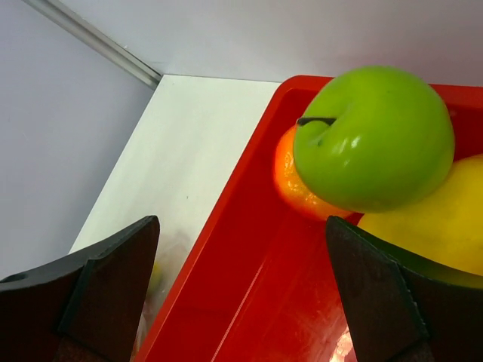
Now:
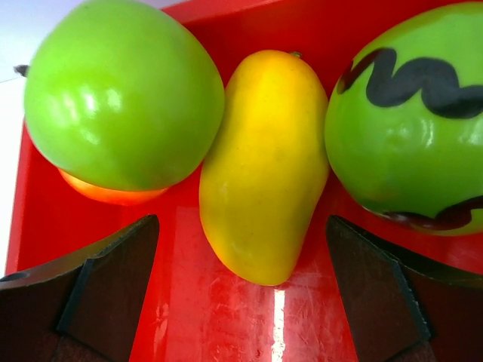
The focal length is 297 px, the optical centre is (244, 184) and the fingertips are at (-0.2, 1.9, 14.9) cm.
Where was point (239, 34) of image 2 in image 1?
out of view
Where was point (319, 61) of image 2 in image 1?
out of view
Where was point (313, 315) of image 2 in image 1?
out of view
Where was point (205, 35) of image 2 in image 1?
[461, 116]
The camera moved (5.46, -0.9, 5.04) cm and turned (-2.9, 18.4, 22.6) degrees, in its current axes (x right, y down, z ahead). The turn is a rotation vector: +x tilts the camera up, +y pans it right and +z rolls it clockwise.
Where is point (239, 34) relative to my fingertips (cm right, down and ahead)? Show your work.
Match in image 1: out of view, so can't triangulate
Depth by eye: about 13.9 cm
Right of the camera = (x - centre x) * depth / focal length = (239 - 244) * 13.9 / 297 = -0.2 cm
Down from the camera = (y - centre y) * depth / focal length = (34 - 184) * 13.9 / 297 = -7.0 cm
From the fingertips = (right, down, depth) - fingertips = (-0.2, -7.0, 13.9) - (-0.2, 1.9, 14.9) = (0.0, -8.9, -1.0) cm
Between the fingers? no
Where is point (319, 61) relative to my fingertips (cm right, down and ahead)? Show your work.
Match in image 1: out of view, so can't triangulate
Depth by eye: about 15.2 cm
Right of the camera = (x - centre x) * depth / focal length = (319 - 244) * 15.2 / 297 = 3.8 cm
Down from the camera = (y - centre y) * depth / focal length = (61 - 184) * 15.2 / 297 = -6.3 cm
From the fingertips = (right, down, depth) - fingertips = (3.8, -6.3, 15.2) - (-0.2, 1.9, 14.9) = (4.0, -8.2, 0.3) cm
Between the fingers? no
